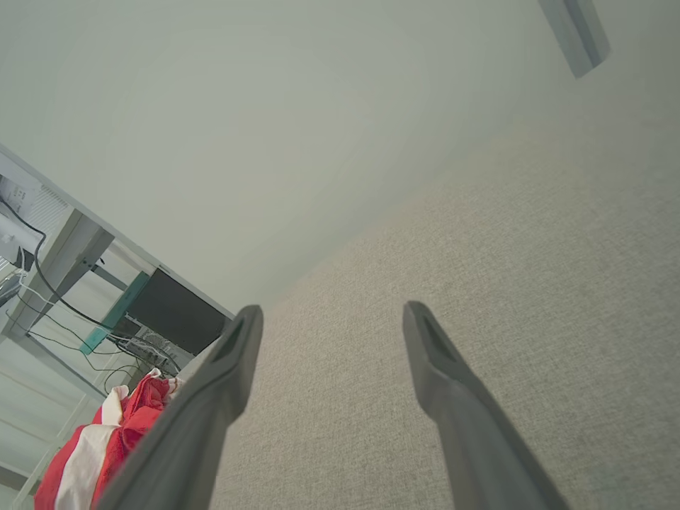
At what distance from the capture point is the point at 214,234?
2.739ft

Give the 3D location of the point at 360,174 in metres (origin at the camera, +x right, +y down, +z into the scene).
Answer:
(0.041, -0.162, 0.725)

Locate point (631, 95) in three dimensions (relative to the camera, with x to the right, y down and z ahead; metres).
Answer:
(0.224, -0.123, 0.277)

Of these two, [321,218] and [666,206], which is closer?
[666,206]

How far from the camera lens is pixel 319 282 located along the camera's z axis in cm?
43.9

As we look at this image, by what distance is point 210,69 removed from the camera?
0.640 meters

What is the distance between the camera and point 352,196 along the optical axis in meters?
0.752

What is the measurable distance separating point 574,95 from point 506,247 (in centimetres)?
19.6

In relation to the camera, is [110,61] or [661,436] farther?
[110,61]

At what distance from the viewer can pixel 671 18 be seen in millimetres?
320

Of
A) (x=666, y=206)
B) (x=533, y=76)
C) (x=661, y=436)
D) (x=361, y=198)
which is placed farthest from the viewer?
(x=361, y=198)

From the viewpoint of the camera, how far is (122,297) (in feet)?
4.512

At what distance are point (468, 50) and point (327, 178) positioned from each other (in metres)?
0.326

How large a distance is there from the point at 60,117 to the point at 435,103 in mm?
737

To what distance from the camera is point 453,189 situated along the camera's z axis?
37.1 centimetres

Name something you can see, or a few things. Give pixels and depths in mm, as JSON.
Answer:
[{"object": "garment", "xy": [103, 439], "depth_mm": 380}]

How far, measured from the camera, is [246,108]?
0.672 metres

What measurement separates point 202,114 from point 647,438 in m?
0.756
